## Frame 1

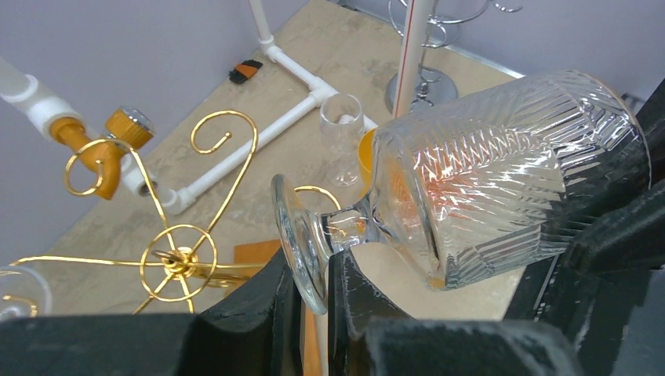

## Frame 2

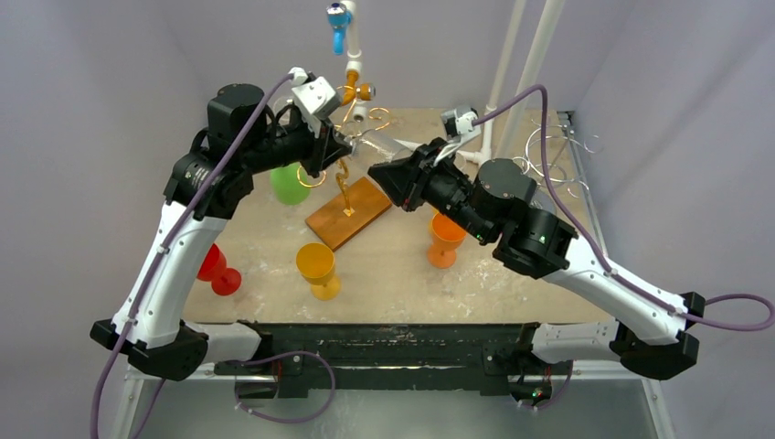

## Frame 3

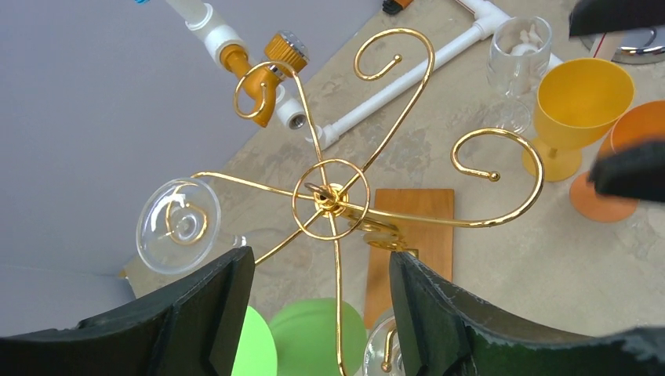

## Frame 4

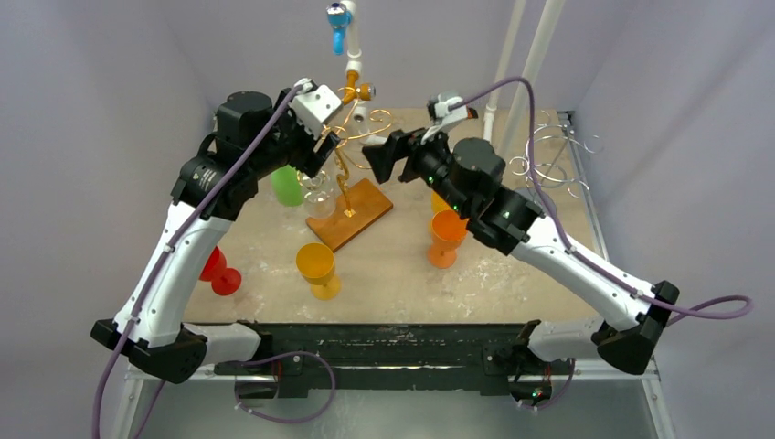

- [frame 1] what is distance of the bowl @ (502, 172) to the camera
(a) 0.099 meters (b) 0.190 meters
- a
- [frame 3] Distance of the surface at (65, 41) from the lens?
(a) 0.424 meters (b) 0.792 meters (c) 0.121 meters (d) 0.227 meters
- a
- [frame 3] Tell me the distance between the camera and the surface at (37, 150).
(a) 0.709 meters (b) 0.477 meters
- b
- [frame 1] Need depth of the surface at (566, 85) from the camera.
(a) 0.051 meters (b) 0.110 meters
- b
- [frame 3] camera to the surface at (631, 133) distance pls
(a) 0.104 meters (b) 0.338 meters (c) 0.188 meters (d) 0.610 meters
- b
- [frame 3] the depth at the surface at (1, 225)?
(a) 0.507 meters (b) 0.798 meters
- a
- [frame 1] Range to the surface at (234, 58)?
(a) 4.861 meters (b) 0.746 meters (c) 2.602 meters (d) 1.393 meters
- b
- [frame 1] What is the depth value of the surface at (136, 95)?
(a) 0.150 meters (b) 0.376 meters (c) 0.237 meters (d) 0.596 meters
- d
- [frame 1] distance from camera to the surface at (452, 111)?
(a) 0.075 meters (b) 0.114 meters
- b
